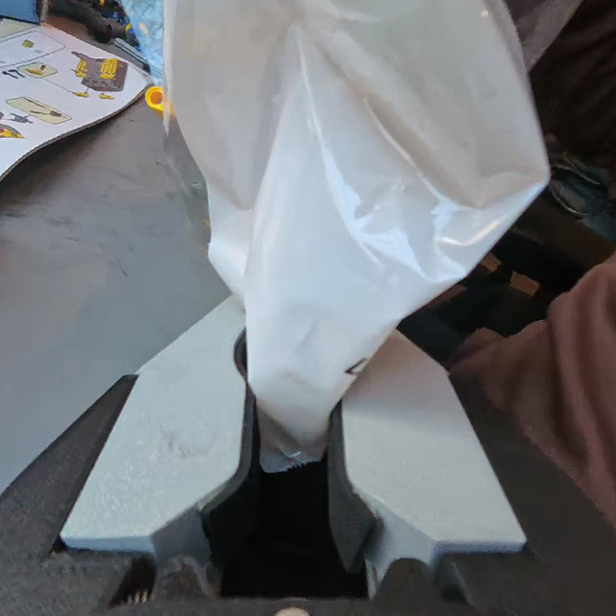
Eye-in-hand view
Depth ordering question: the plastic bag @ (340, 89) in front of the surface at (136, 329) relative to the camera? yes
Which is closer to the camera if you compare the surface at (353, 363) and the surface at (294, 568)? surface at (353, 363)
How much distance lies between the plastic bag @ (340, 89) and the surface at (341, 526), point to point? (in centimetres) 7.0
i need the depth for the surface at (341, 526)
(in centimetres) 7.5
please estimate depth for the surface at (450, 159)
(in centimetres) 6.2
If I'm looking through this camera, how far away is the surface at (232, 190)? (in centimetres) 8.2
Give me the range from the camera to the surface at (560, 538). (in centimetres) 6.3
